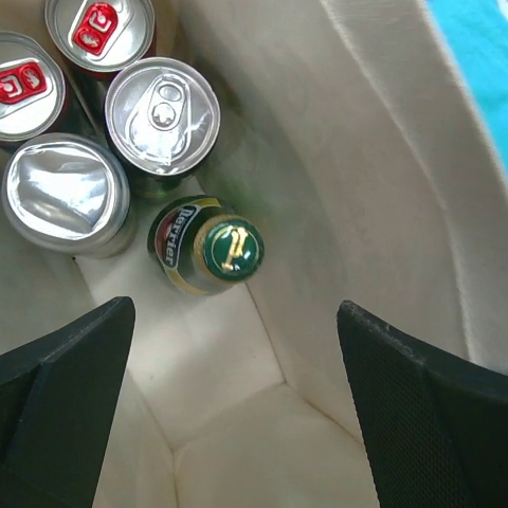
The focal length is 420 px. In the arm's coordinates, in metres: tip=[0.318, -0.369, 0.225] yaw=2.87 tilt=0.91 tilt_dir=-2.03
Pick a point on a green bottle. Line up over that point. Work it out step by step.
Green bottle: at (207, 248)
Going straight down, the gripper lands at: (201, 292)
Offset right in the image ≈ -0.007 m
Offset up in the image ≈ 0.022 m
Image right, in the arm's axes = (cos(yaw), sin(yaw)) = (cos(2.87), sin(2.87)) = (-0.963, 0.268)
Image up, in the arm's axes = (-sin(yaw), cos(yaw)) = (-0.268, -0.963)
Move = offset right * image right + offset up * image up = -0.007 * (-0.963, 0.268) + 0.022 * (-0.268, -0.963) = (0.001, -0.023) m
Target = tip + move = (0.318, -0.369) + (0.001, -0.023) = (0.319, -0.392) m
Distance to move = sqrt(0.001^2 + (-0.023)^2) = 0.023 m
Lined up before moving (within 0.02 m)? 0.023 >= 0.02, so no
